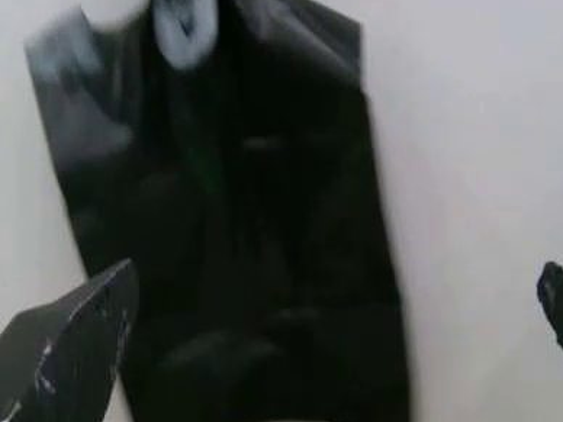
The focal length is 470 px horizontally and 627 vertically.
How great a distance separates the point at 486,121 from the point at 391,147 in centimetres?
9.1

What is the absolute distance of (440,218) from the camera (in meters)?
0.470

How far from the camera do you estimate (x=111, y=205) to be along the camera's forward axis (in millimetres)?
422

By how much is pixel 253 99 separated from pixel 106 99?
12.6 cm

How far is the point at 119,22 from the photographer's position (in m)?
0.459

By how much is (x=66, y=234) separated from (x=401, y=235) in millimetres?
354

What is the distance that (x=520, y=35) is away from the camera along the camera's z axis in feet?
1.423

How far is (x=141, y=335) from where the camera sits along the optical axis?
47.6 cm

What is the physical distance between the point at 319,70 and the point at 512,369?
0.321 metres

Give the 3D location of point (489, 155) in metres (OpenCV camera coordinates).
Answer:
(0.200, -0.039, 0.455)

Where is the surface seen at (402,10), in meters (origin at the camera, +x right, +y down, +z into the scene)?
(0.109, -0.135, 0.437)

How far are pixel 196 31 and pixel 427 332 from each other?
1.055 ft

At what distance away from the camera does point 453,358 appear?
498 mm

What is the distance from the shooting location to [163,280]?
0.463 metres

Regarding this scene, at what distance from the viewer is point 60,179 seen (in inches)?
16.06

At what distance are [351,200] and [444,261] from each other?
13.0cm

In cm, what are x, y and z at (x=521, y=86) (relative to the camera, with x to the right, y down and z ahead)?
(22.3, -8.6, 44.2)

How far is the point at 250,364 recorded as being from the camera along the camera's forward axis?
1.616 feet
